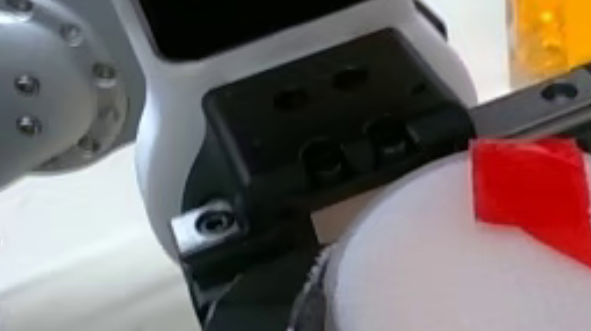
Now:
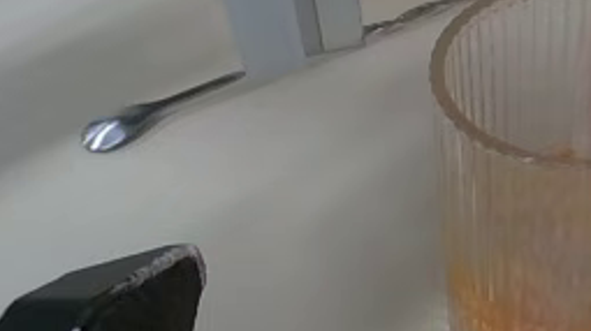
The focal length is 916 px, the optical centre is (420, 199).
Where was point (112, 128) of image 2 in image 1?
hidden
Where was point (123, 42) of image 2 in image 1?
hidden
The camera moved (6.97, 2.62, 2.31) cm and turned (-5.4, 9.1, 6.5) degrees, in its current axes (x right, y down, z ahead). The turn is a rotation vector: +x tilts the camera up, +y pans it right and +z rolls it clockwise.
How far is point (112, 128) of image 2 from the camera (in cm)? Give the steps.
Same point in image 1: hidden, so can't triangulate
Depth by eye ~ 33.5 cm
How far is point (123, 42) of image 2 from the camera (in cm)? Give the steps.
Same point in image 1: hidden, so can't triangulate
Depth by eye ~ 37.5 cm
